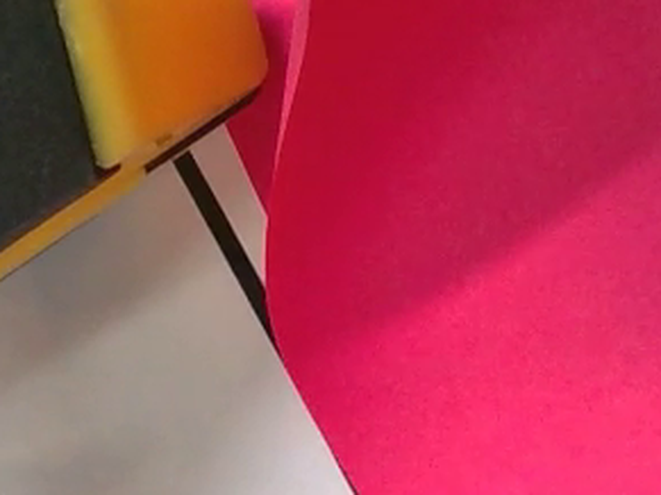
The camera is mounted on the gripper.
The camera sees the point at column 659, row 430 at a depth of 12.0 cm.
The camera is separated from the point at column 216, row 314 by 14.8 cm.
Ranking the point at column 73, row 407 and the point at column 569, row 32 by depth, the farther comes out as the point at column 73, row 407.
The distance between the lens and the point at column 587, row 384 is 12.3 cm.
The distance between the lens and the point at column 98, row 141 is 9.9 cm.
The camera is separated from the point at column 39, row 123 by 9.6 cm.
